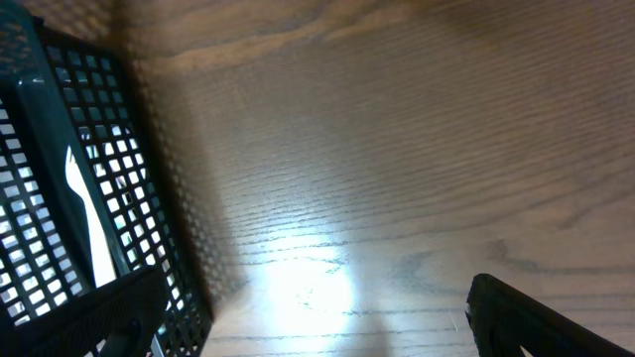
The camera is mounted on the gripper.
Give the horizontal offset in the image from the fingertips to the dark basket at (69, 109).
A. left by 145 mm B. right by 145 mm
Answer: A
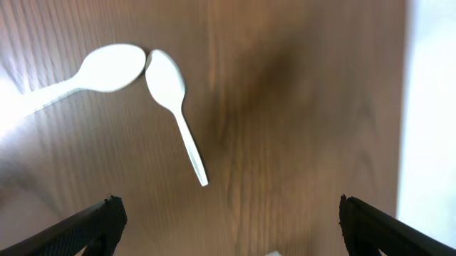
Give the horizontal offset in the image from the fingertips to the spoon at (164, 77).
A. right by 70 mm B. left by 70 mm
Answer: B
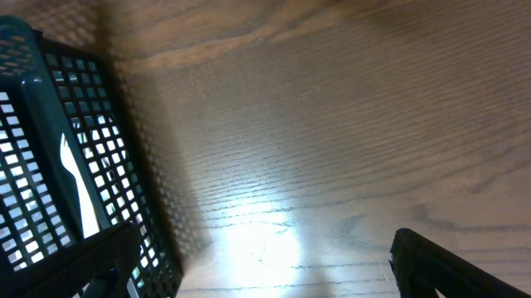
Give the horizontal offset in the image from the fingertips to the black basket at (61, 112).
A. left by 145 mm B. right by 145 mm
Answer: A
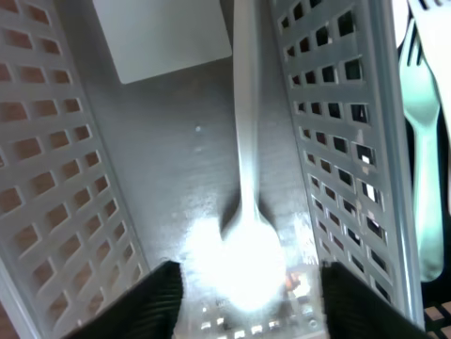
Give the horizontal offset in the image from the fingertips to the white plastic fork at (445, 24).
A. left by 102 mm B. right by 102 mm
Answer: B
